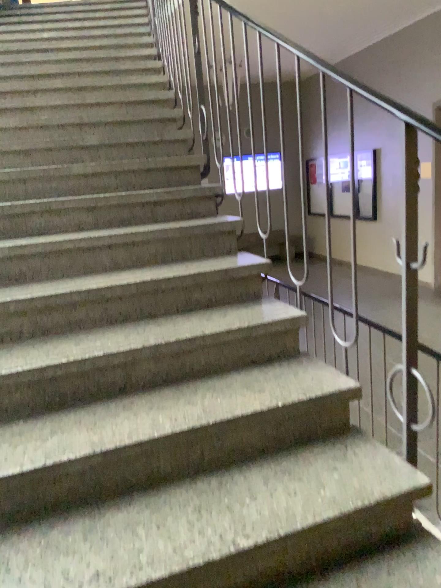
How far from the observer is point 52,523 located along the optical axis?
4.09 feet

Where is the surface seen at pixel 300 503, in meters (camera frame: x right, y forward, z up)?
(0.21, 1.25, -0.55)

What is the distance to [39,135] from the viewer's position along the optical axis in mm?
3000

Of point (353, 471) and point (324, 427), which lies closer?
point (353, 471)

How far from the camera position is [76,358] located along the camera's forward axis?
1542 mm

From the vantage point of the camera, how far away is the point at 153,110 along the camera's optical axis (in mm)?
3326

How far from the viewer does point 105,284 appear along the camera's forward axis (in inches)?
74.5

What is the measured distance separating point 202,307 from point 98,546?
0.97 m

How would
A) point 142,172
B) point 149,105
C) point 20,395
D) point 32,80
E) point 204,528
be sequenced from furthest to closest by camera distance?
point 32,80
point 149,105
point 142,172
point 20,395
point 204,528

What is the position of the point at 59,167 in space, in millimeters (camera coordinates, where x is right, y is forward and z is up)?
(-892, 2717, 669)

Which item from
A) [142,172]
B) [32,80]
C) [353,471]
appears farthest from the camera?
[32,80]

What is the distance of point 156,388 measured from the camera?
1.63 metres

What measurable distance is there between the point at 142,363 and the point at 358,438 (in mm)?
735

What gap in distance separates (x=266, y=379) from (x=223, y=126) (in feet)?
4.32

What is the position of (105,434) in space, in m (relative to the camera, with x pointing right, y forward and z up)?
(-0.32, 1.37, -0.41)

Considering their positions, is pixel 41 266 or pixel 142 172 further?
pixel 142 172

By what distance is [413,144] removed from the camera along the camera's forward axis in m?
1.22

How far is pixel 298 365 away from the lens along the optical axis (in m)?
1.76

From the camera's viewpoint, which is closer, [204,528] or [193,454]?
[204,528]

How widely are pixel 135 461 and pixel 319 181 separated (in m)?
1.03

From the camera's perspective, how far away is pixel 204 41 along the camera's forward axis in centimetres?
250

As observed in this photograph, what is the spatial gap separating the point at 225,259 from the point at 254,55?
2.73 ft

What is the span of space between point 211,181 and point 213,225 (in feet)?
1.38
